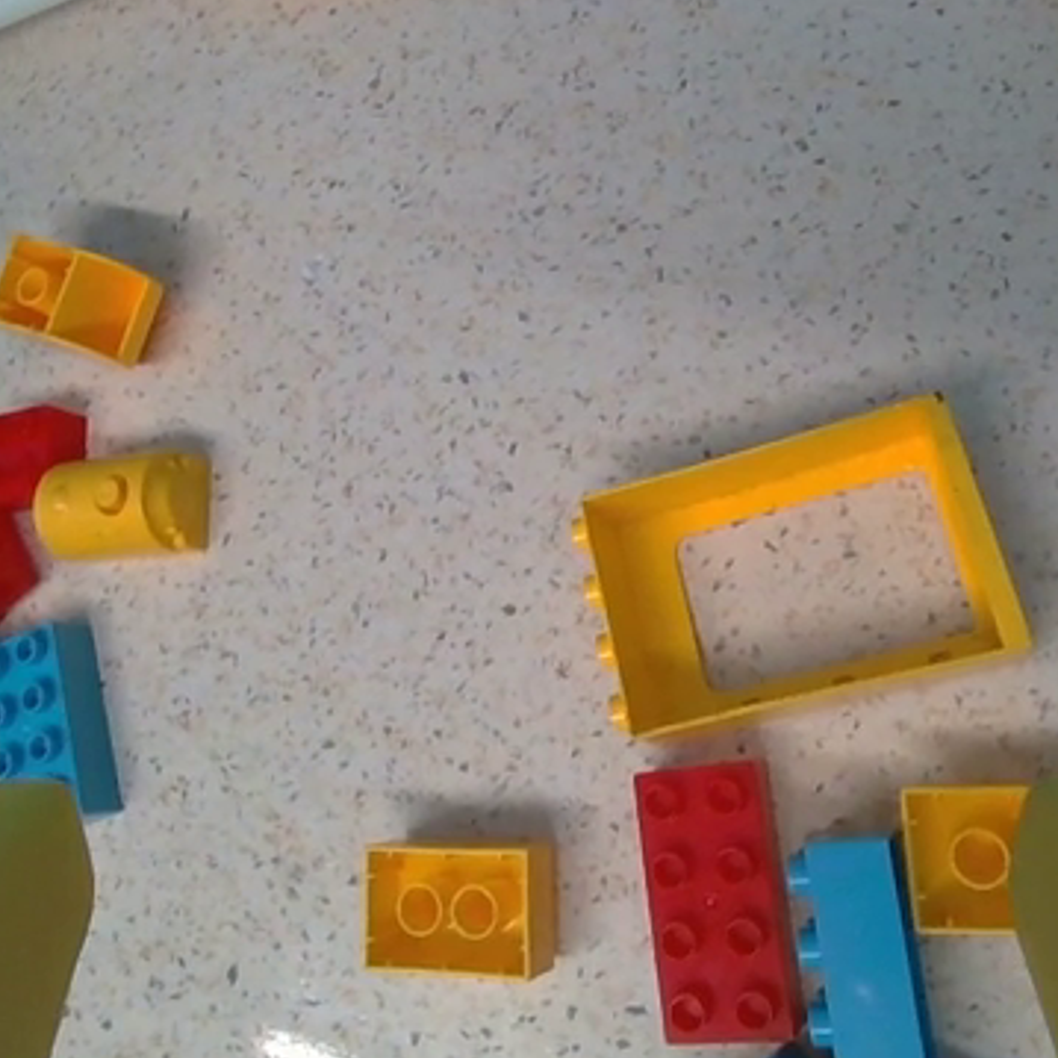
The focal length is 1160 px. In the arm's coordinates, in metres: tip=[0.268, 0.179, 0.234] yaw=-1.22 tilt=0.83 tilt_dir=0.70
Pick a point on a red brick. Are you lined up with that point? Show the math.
Red brick: at (717, 897)
Where the gripper would land, going straight down: (855, 790)
Offset right in the image ≈ -0.033 m
Offset up in the image ≈ -0.025 m
Image right, in the arm's axes = (cos(yaw), sin(yaw)) = (cos(-1.22), sin(-1.22)) = (0.344, -0.939)
Image up, in the arm's axes = (-sin(yaw), cos(yaw)) = (0.939, 0.344)
Move = offset right × image right + offset up × image up = -0.033 × (0.344, -0.939) + (-0.025) × (0.939, 0.344) = (-0.035, 0.022) m
Target = tip + move = (0.268, 0.179) + (-0.035, 0.022) = (0.233, 0.201) m
Distance to move = √((-0.035)² + 0.022²) = 0.041 m
Lined up (within 0.02 m)? 0.041 ≥ 0.02, so no
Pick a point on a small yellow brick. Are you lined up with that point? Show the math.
Small yellow brick: at (458, 909)
Where the gripper would land, going straight down: (855, 790)
Offset right in the image ≈ -0.101 m
Offset up in the image ≈ -0.030 m
Image right, in the arm's axes = (cos(yaw), sin(yaw)) = (cos(-1.22), sin(-1.22)) = (0.344, -0.939)
Image up, in the arm's axes = (-sin(yaw), cos(yaw)) = (0.939, 0.344)
Move = offset right × image right + offset up × image up = -0.101 × (0.344, -0.939) + (-0.030) × (0.939, 0.344) = (-0.063, 0.085) m
Target = tip + move = (0.268, 0.179) + (-0.063, 0.085) = (0.205, 0.264) m
Distance to move = √((-0.063)² + 0.085²) = 0.106 m
Lined up (within 0.02 m)? 0.106 ≥ 0.02, so no
